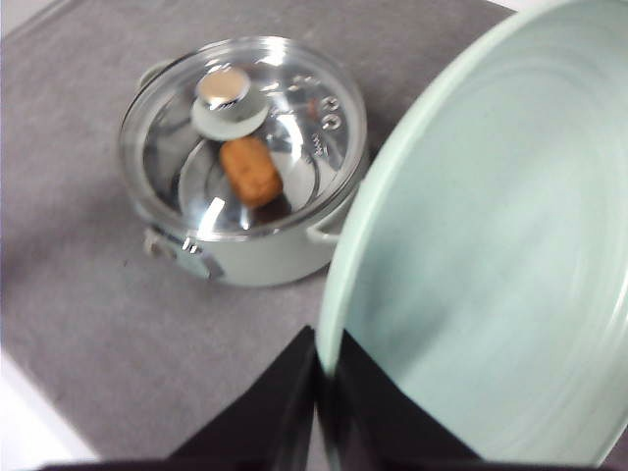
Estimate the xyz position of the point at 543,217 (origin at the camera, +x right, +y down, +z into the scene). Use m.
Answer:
(0.084, -0.006, 0.170)

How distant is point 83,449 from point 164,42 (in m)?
0.570

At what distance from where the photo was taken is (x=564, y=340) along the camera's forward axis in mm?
193

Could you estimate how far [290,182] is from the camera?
52.6 cm

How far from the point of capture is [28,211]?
571 millimetres

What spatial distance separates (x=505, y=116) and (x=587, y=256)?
8.8 centimetres

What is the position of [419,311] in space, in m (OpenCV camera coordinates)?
(0.033, 0.026, 0.150)

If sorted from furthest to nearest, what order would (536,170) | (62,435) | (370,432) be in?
1. (62,435)
2. (536,170)
3. (370,432)

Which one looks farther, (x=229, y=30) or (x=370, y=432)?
(x=229, y=30)

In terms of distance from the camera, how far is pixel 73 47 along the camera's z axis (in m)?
0.704

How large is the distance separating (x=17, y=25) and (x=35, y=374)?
60.4 centimetres

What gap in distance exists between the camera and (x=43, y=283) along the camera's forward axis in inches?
20.65

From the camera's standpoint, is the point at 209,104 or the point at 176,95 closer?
the point at 209,104

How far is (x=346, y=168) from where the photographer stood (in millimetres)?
404

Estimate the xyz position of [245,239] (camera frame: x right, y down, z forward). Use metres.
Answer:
(-0.066, 0.005, 0.379)

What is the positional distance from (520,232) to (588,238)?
0.041 m

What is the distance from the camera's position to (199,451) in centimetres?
6.9

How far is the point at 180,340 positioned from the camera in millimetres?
482

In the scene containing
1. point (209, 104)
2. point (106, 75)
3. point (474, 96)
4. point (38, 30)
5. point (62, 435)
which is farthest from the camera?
point (38, 30)

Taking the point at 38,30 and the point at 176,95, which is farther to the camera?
the point at 38,30

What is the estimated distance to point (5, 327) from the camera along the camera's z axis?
1.653 ft

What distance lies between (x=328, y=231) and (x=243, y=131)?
11.6 centimetres

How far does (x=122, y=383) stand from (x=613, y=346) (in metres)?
0.444
